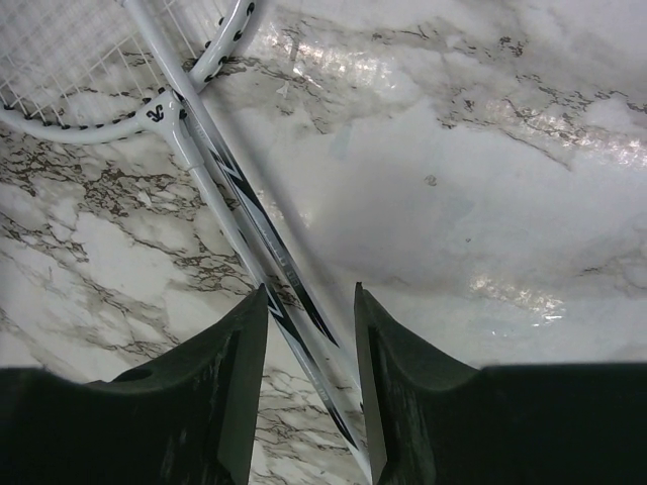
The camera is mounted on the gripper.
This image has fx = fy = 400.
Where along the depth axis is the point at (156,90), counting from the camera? About 16.5 centimeters.
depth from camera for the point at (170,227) 18.9 centimeters.
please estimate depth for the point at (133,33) Its depth is about 15.8 centimeters.
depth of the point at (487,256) It's about 15.5 centimeters away.
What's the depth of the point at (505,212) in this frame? It's roughly 14.7 centimeters from the lens.
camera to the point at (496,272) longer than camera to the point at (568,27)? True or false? True
